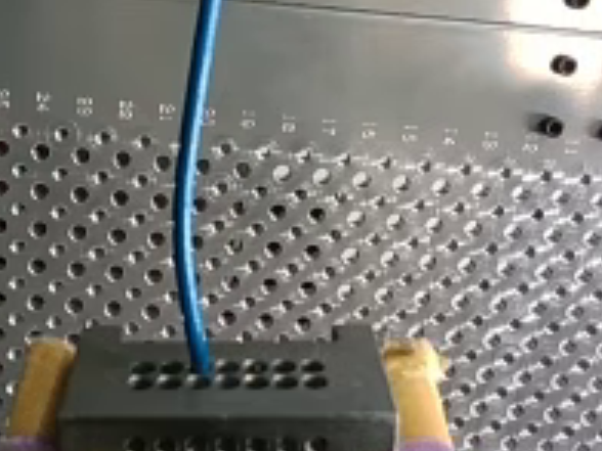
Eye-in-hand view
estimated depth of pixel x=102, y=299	0.466 metres
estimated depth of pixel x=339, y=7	0.430 metres
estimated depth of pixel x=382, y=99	0.445 metres
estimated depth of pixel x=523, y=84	0.453 metres
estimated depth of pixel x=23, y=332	0.464 metres
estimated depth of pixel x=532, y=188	0.470 metres
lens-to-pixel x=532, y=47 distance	0.448 metres
